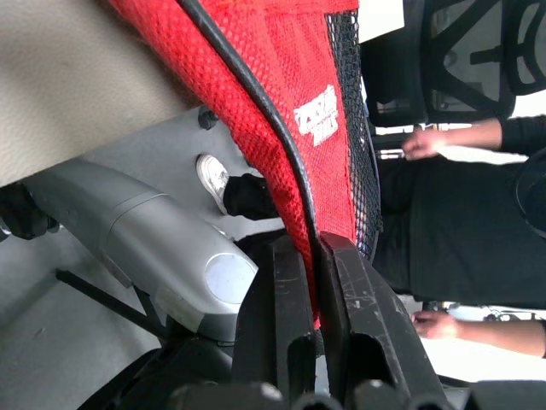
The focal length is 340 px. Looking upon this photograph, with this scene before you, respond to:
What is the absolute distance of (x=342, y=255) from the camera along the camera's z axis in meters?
0.078

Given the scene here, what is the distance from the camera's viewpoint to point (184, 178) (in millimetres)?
988

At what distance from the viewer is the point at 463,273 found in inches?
30.27

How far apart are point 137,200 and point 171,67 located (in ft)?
0.973

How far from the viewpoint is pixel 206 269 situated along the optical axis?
301mm

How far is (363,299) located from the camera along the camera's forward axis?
0.068m

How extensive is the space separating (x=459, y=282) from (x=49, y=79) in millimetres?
876

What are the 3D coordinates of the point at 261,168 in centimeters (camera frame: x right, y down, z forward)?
(-0.3, -0.9, 7.6)

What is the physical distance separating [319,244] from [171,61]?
5.2 centimetres

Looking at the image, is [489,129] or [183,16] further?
[489,129]

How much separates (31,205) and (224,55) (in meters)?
0.561

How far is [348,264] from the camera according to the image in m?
0.076

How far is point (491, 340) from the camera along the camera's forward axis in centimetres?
82.4

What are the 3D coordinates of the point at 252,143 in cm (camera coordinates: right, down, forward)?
(-0.5, -1.4, 7.2)

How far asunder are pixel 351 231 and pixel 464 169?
2.510ft

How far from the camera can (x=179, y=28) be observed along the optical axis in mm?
63

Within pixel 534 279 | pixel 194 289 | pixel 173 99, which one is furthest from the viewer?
pixel 534 279

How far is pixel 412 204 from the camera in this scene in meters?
0.807

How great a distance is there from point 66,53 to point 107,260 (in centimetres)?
30.0

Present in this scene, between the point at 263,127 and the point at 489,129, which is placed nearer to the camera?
the point at 263,127

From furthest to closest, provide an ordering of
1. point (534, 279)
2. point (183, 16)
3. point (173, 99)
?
point (534, 279) > point (173, 99) > point (183, 16)

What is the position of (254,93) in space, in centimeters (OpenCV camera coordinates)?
(-0.4, -2.3, 6.7)

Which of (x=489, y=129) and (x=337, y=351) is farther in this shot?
(x=489, y=129)
